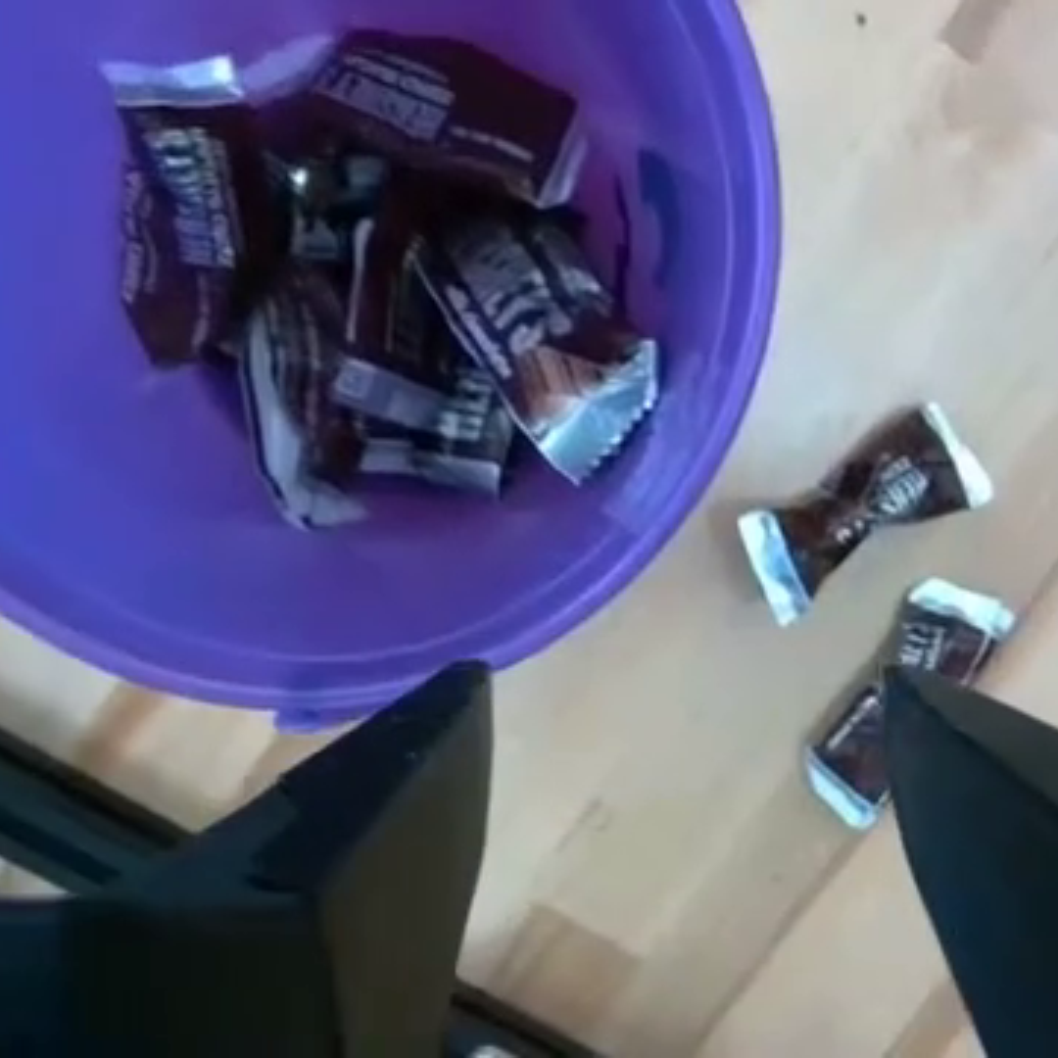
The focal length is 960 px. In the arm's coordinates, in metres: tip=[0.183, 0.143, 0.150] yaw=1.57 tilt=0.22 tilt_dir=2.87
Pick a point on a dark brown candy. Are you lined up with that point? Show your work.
Dark brown candy: pixel (912, 480)
Spot straight below the gripper: (608, 529)
Error right in the picture ≈ 0.080 m
Error up in the picture ≈ 0.014 m
Picture right, in the arm's axes = (cos(yaw), sin(yaw)) = (cos(1.57), sin(1.57)) = (0.001, 1.000)
Picture up, in the arm's axes = (-sin(yaw), cos(yaw)) = (-1.000, 0.001)
Move = error right × picture right + error up × picture up = 0.080 × (0.001, 1.000) + 0.014 × (-1.000, 0.001) = (-0.014, 0.080) m
Goal = tip + move = (0.183, 0.143) + (-0.014, 0.080) = (0.169, 0.223) m
Distance to move = √((-0.014)² + 0.080²) = 0.081 m
Lined up (within 0.02 m)? 0.081 ≥ 0.02, so no
